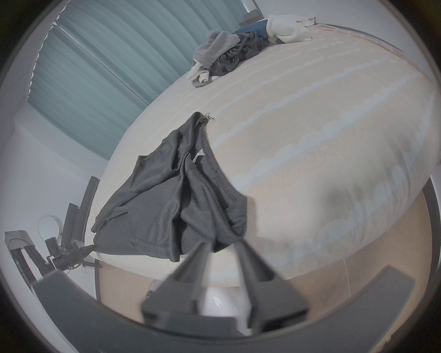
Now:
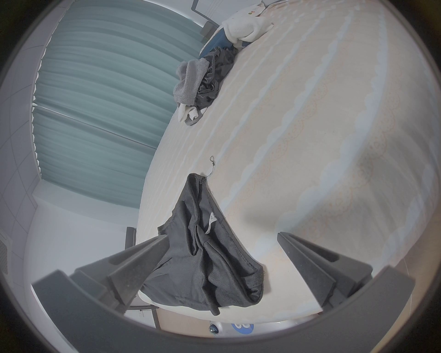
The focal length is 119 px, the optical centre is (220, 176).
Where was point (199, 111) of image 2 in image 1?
[210, 77]
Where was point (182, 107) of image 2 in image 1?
[196, 66]
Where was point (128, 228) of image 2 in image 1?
[92, 178]
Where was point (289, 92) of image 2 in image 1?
[297, 84]
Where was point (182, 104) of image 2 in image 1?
[198, 63]
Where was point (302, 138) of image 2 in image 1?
[294, 113]
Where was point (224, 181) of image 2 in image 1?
[213, 132]
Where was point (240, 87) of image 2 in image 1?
[257, 69]
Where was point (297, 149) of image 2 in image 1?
[288, 119]
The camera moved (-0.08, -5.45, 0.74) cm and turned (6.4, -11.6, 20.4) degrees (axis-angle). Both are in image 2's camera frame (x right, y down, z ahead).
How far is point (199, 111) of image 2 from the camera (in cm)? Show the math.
In image 1: (210, 77)
Lens distortion: too large to triangulate
Depth ≈ 34.6 cm
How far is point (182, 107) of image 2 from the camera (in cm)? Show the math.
In image 1: (196, 66)
Lens distortion: too large to triangulate
Depth ≈ 32.5 cm
